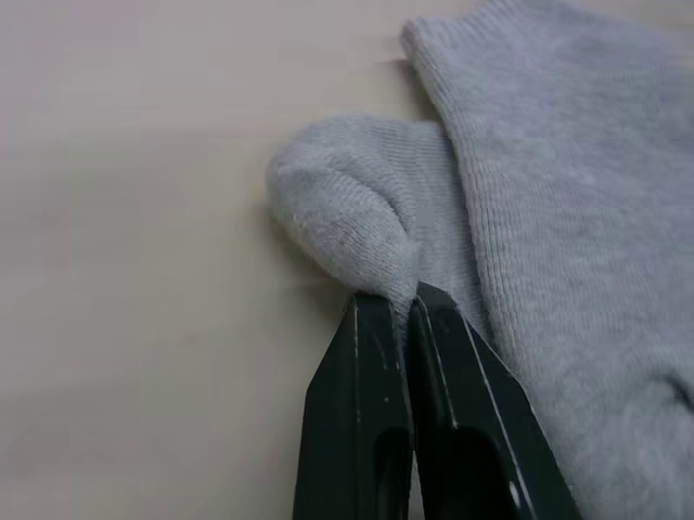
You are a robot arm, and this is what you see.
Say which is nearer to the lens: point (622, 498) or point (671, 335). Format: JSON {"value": "point (622, 498)"}
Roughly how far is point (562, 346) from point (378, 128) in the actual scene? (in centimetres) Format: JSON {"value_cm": 6.5}
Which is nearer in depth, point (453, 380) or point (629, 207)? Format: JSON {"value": "point (453, 380)"}
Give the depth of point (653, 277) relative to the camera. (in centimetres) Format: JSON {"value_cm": 11.0}
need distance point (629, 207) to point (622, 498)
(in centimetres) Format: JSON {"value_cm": 8.2}
